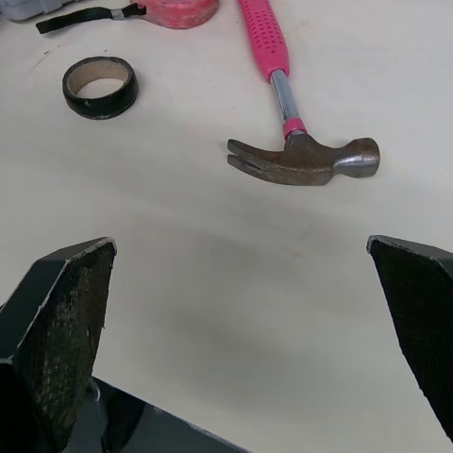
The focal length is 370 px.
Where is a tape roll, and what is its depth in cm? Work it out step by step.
Pixel: (94, 68)
Opposite edges: (62, 88), (138, 88)
Apparent size = 138 - 62 = 76 px
Real size: about 4.5 cm
Distance = focal length * real size / apparent size = 370 * 4.5 / 76 = 21.9 cm
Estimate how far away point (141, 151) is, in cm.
21.1
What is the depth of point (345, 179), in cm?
20.0
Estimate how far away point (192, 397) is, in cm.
14.3
